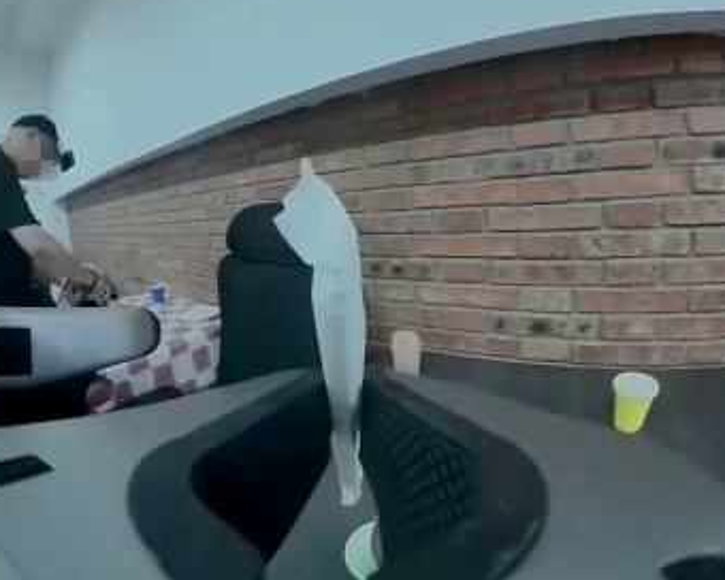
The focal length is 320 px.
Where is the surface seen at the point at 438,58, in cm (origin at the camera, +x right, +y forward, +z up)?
(15.2, 50.0, 42.9)

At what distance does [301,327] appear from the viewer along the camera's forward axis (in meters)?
0.810

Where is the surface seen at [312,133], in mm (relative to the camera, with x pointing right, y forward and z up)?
(-137, 803, 426)

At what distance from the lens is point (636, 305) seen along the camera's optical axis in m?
0.556

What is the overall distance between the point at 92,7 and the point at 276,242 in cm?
230.4

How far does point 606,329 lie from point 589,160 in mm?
342

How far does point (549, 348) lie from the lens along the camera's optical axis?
66.6 cm

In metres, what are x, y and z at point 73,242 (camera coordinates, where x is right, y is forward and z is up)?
(-2.757, 2.427, 0.313)

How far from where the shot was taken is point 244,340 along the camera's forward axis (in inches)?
36.09

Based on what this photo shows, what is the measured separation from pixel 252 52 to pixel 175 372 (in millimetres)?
965

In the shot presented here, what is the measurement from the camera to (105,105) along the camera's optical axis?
48.05 inches

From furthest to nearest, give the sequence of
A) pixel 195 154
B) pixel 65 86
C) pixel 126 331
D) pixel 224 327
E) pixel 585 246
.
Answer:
pixel 65 86 → pixel 195 154 → pixel 224 327 → pixel 585 246 → pixel 126 331

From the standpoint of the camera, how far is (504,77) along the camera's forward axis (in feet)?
1.766

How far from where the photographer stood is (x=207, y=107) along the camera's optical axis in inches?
31.70

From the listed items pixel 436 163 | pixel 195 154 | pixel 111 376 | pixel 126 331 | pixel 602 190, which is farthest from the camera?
pixel 195 154

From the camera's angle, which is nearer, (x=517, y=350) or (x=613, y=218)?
(x=613, y=218)

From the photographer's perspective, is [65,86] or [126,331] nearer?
[126,331]

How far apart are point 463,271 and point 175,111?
1.056 meters

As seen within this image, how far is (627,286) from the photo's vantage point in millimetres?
555

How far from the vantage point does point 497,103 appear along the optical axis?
564 millimetres

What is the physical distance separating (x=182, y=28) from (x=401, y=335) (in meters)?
1.218

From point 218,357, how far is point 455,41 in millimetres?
1117

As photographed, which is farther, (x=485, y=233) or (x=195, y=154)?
(x=195, y=154)
